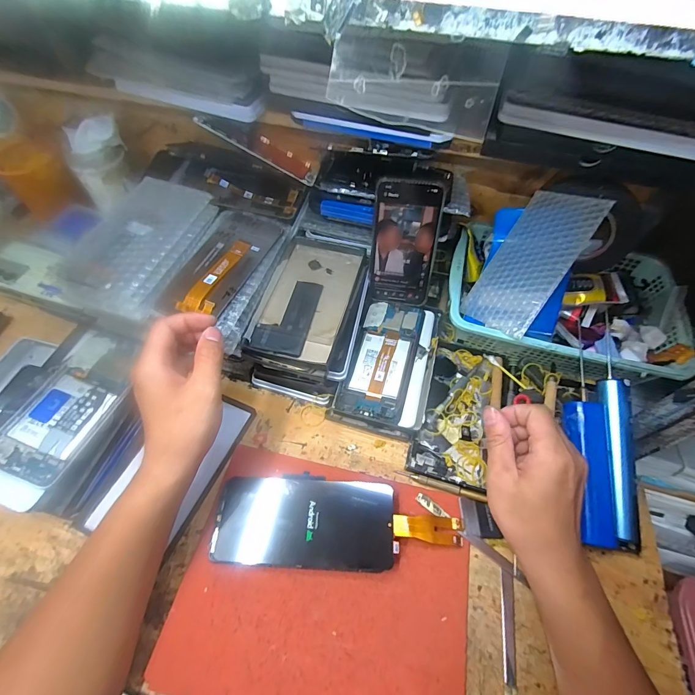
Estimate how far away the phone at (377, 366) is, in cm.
44.3
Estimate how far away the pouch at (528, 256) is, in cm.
41.8
